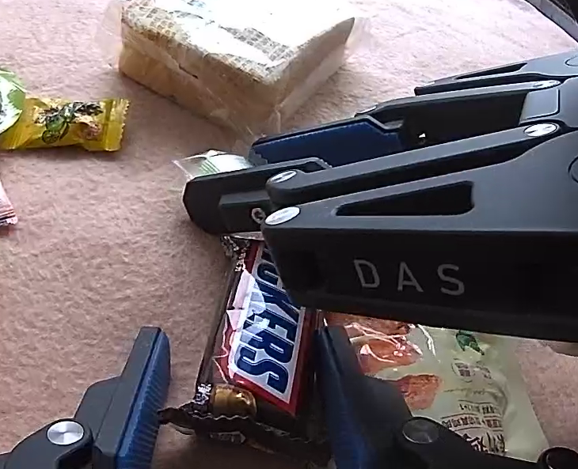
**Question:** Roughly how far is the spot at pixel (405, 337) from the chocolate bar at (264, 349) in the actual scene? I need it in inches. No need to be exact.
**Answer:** About 2 inches apart.

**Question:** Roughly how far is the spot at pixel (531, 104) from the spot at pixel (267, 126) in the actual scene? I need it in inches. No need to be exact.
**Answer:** About 4 inches apart.

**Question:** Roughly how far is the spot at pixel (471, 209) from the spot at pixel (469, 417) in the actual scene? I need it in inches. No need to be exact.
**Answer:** About 3 inches apart.

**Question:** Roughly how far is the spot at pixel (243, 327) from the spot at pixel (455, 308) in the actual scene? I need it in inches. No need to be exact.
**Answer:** About 2 inches apart.

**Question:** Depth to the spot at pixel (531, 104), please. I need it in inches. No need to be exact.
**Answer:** The spot at pixel (531, 104) sits about 4 inches away.

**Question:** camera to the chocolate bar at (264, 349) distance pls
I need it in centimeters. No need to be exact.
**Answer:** Depth: 11 centimeters.

